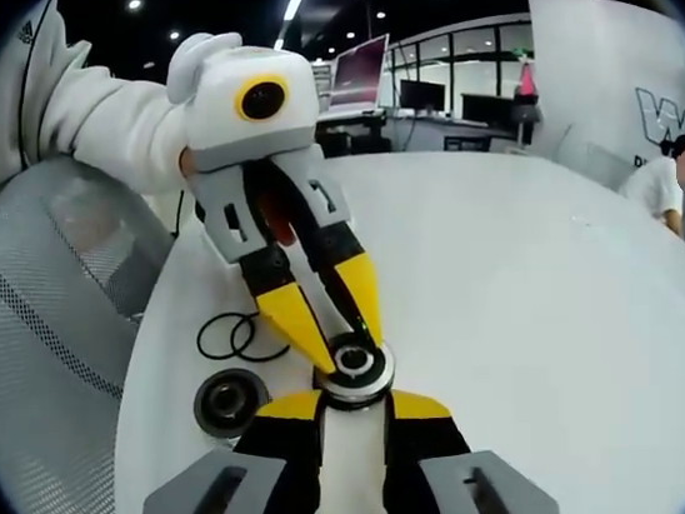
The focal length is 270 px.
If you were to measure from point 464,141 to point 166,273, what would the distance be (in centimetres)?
208.1

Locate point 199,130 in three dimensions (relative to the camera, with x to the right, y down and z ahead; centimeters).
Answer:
(-6.4, -5.7, 9.6)

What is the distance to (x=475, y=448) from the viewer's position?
0.091 metres

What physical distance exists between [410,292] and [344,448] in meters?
0.125

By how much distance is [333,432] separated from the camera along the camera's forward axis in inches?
4.31

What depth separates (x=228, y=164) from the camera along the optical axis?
0.125 metres

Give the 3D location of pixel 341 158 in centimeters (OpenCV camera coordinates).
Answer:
(-0.3, -24.5, 62.3)

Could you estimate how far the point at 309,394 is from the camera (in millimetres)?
101

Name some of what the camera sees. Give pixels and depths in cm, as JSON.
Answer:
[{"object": "wheel", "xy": [228, 402], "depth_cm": 10.4}]

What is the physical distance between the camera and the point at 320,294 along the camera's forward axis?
199mm

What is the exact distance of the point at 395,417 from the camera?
83mm

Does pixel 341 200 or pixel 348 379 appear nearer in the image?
pixel 348 379

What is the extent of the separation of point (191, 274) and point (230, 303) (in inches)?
2.84

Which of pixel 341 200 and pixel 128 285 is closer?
pixel 341 200

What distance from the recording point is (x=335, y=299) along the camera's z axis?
15.1 cm

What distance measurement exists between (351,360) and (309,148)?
121 mm

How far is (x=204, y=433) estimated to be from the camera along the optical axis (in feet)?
0.341

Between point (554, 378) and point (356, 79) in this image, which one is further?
point (356, 79)
